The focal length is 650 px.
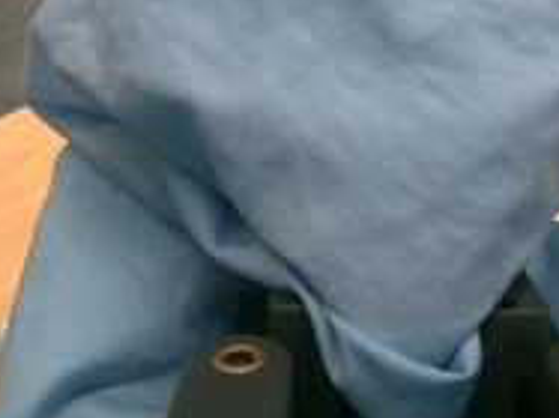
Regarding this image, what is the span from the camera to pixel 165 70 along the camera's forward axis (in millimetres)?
81

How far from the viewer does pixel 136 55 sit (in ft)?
0.271

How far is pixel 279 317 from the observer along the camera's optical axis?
0.082m

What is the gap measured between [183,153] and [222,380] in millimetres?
30

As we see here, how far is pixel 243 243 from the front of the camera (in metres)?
0.086

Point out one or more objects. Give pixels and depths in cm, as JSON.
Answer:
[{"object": "fabric", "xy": [378, 144], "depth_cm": 7.7}]

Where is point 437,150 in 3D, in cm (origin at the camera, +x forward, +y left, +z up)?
(7.6, -1.9, 0.7)

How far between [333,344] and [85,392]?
1.41 inches

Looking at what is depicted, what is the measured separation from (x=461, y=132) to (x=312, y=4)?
0.024 metres

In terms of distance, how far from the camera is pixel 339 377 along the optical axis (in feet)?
0.264

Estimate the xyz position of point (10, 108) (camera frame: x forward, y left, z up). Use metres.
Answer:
(1.337, 0.533, 0.198)

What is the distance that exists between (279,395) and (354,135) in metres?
0.031

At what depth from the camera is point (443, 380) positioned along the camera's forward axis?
77 mm

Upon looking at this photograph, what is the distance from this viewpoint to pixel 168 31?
0.083m

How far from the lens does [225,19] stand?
0.082 meters
